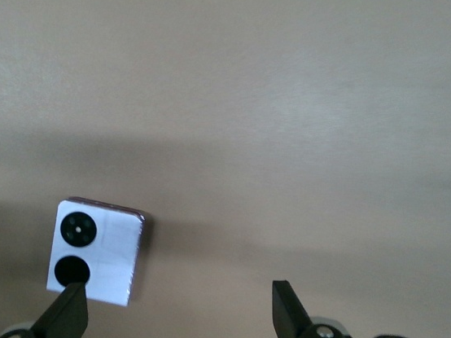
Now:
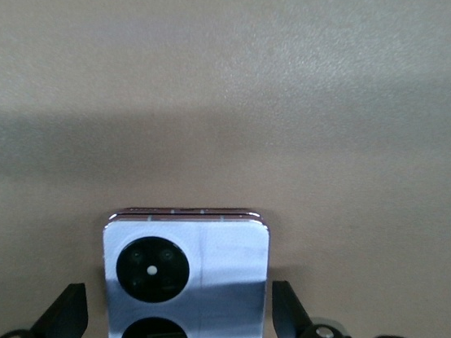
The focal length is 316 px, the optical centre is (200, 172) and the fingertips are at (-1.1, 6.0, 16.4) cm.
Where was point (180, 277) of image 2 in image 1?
[91, 236]
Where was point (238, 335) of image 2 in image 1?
[117, 275]
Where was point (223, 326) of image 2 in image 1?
[110, 268]
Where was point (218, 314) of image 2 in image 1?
[108, 261]
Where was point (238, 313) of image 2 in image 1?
[119, 263]
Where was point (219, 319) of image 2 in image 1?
[108, 264]
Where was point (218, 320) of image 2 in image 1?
[108, 264]
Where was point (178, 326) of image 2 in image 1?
[86, 263]
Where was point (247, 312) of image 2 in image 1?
[124, 263]
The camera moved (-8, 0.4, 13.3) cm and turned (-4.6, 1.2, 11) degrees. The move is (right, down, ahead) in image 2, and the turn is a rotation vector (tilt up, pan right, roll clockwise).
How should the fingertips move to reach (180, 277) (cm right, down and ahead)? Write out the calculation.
Same point in image 1: (91, 236)
Lens distortion: small
With the camera's turn undone = (91, 236) rotated by (4.6, -1.2, -11) degrees = (97, 230)
Shift in x = 97 - 180 = -83 px
Pixels from centre = 97 - 200 = -103 px
Depth = (focal length * move right - pixels from centre * move ahead) / shift = (316 * (-8) - (-103) * 13.3) / (-83) = (-2528 - (-1369.9)) / (-83) = -1158.1 / (-83) = 14.0 cm
Right of the camera = (x - centre x) * depth / focal length = (180 - 200) * 14.0 / 316 = -0.9 cm
Down from the camera = (y - centre y) * depth / focal length = (277 - 172) * 14.0 / 316 = 4.7 cm
Offset = (right, down, depth) - fingertips = (-0.9, 4.7, 14.0) - (-1.1, 6.0, 16.4) = (0.2, -1.3, -2.4) cm
Would the fingertips close on that exact spot? maybe
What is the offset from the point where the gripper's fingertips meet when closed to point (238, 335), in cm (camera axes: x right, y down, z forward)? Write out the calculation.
Same point in image 1: (117, 275)
Lens distortion: small
With the camera's turn undone = (117, 275) rotated by (4.6, -1.2, -11) degrees = (130, 262)
Shift in x = 130 - 238 = -108 px
Pixels from centre = 130 - 200 = -70 px
Depth = (focal length * move right - pixels from centre * move ahead) / shift = (316 * (-8) - (-70) * 13.3) / (-108) = (-2528 - (-931)) / (-108) = -1597 / (-108) = 14.8 cm
Right of the camera = (x - centre x) * depth / focal length = (238 - 200) * 14.8 / 316 = 1.8 cm
Down from the camera = (y - centre y) * depth / focal length = (335 - 172) * 14.8 / 316 = 7.6 cm
Offset = (right, down, depth) - fingertips = (1.8, 7.6, 14.8) - (-1.1, 6.0, 16.4) = (2.9, 1.6, -1.6) cm
Would the fingertips close on that exact spot? maybe
